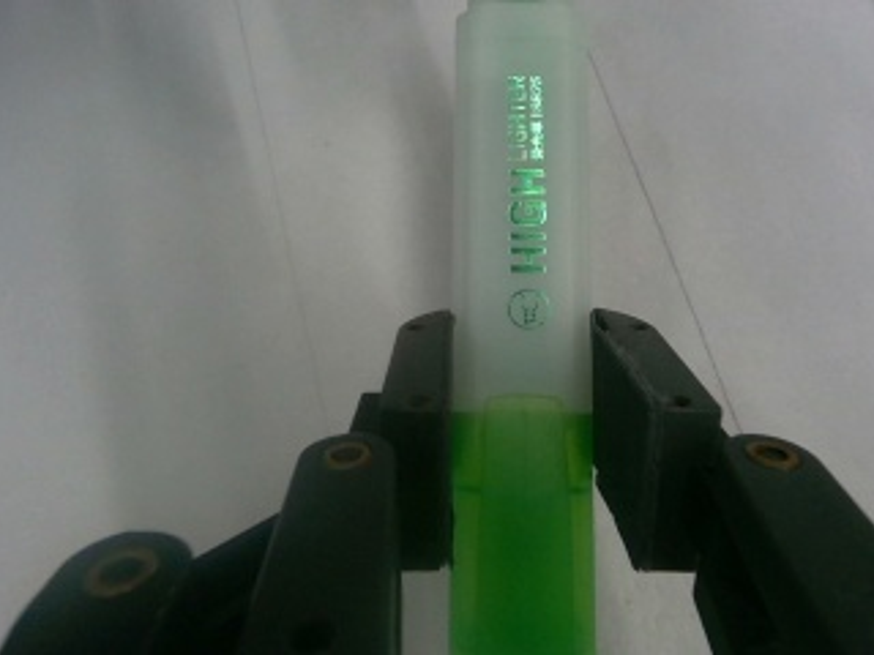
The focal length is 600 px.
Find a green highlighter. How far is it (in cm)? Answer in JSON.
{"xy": [523, 519], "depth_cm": 7.6}
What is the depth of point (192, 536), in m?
0.134
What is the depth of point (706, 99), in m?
0.158
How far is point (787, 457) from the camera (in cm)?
6.8
